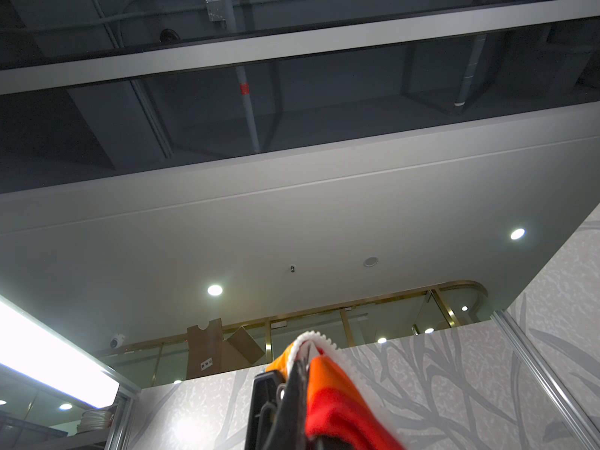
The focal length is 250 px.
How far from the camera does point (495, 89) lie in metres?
2.207

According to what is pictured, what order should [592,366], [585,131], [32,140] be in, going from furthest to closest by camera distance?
[32,140], [585,131], [592,366]

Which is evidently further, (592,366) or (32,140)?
(32,140)

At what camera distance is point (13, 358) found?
0.408 metres

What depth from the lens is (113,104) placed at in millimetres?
1549

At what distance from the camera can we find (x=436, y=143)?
62.98 inches

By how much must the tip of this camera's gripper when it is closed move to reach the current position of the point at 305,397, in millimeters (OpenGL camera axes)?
(0, 5, 22)

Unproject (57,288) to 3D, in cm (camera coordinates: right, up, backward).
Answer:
(-180.4, -44.1, -192.6)

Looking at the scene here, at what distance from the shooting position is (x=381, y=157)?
1.605m

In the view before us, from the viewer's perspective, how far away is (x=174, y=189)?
5.083 feet

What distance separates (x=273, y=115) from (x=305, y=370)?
7.816 feet

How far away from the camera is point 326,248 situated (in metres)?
2.072

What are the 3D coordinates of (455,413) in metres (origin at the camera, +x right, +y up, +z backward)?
(0.365, -0.415, -0.581)

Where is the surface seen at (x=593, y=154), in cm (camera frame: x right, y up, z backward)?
(218.5, 49.4, -183.7)

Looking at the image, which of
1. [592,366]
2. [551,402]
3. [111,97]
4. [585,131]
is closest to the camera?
[592,366]

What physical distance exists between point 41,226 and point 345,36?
2.008 metres

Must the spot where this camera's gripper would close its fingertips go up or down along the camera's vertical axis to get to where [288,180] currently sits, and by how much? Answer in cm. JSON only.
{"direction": "up", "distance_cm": 31.2}

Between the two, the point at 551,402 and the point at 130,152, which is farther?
the point at 130,152

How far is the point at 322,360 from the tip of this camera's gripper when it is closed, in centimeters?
0.8

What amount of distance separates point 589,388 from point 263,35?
1478 mm

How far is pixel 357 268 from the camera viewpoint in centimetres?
230.8

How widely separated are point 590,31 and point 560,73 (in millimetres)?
248

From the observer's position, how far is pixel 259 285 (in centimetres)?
225.2

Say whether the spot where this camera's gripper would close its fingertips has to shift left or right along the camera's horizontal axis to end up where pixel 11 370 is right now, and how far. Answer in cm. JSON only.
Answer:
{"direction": "left", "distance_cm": 45.8}

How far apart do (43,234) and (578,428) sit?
2478mm

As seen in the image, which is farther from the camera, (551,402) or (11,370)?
(551,402)

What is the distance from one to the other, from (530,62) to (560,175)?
0.919 m
